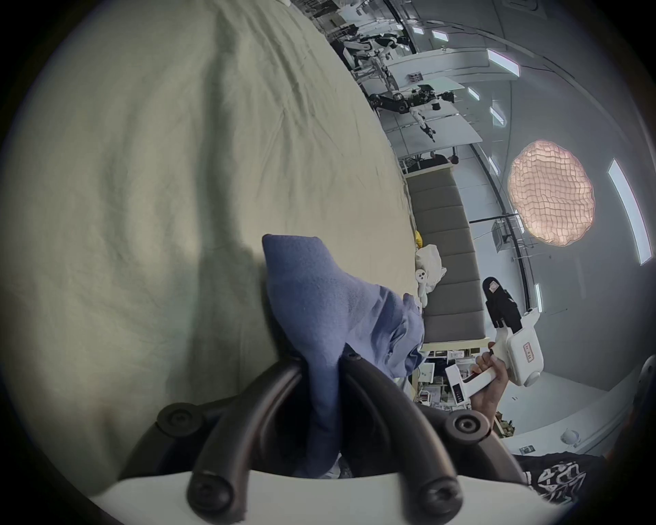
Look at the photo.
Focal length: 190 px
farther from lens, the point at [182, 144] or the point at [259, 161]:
The point at [259, 161]
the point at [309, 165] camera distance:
6.8 inches
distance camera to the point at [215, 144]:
3.4 inches
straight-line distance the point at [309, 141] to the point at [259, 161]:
3.5 inches
